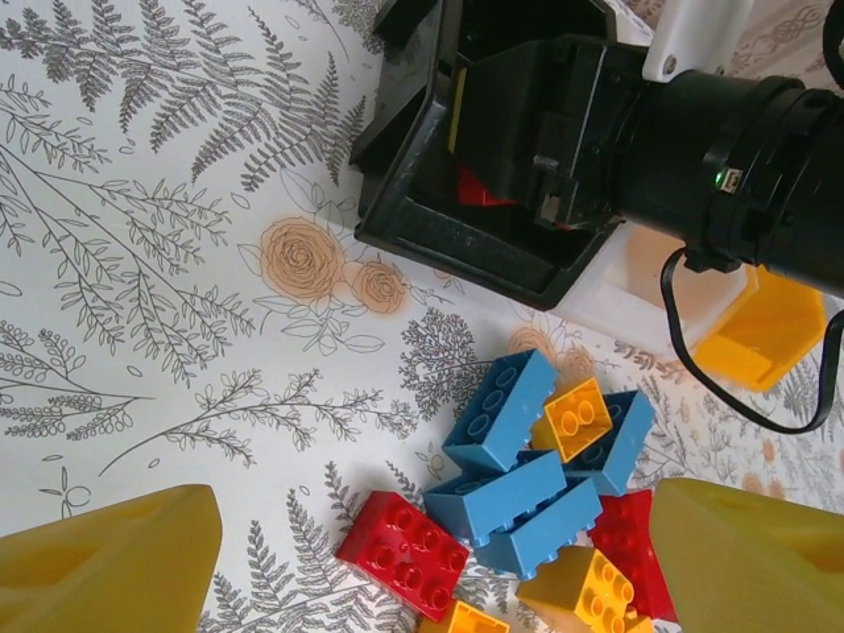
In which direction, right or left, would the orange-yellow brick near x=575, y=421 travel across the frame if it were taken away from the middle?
right

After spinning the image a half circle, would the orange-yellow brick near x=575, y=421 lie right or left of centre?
left

